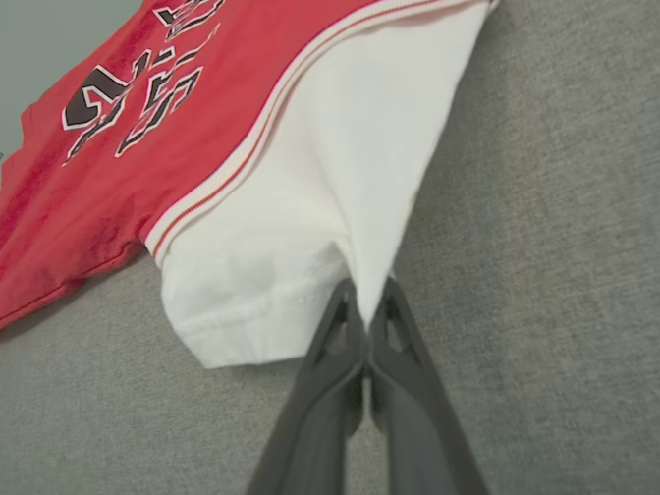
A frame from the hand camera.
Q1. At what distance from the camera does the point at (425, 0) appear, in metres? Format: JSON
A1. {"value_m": 0.148}

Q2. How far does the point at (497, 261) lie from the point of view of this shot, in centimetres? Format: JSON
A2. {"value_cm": 11.3}

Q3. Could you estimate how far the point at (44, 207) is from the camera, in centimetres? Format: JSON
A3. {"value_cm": 28.6}

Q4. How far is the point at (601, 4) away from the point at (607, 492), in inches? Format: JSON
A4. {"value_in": 4.6}

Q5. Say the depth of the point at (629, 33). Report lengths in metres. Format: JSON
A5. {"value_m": 0.116}

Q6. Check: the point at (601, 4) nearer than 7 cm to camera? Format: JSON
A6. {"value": false}

